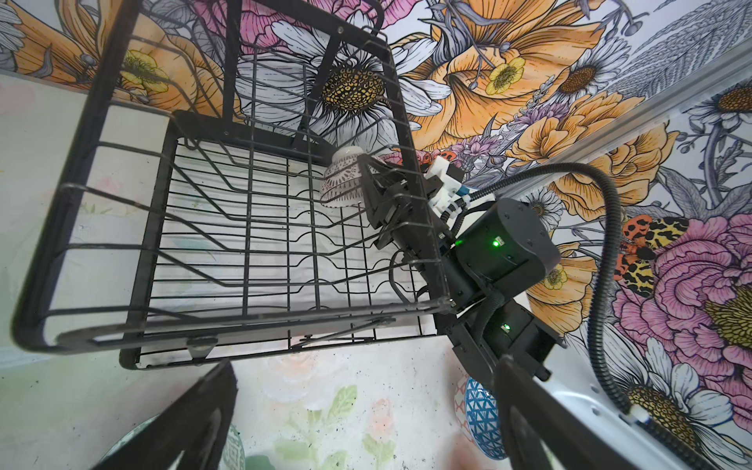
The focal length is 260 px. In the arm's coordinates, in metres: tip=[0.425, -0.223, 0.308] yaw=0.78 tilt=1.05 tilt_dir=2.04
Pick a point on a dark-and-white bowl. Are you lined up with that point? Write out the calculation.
Dark-and-white bowl: pixel (344, 179)
Going straight down, the gripper lands at: (248, 382)
Offset right in the image ~ 0.058 m
Offset up in the image ~ 0.217 m
Image right, in the arm's axes = (cos(yaw), sin(yaw)) = (cos(0.78), sin(0.78)) = (0.711, 0.703)
Image up, in the arm's axes = (-sin(yaw), cos(yaw)) = (-0.703, 0.711)
Move = offset right * image right + offset up * image up = 0.058 * (0.711, 0.703) + 0.217 * (-0.703, 0.711) = (-0.111, 0.195) m
New position = tip + move = (0.425, -0.223) + (-0.111, 0.195) = (0.314, -0.028) m
Distance to move = sqrt((-0.111)**2 + 0.195**2) = 0.224 m
Lined up (within 0.02 m)? 0.224 >= 0.02, so no
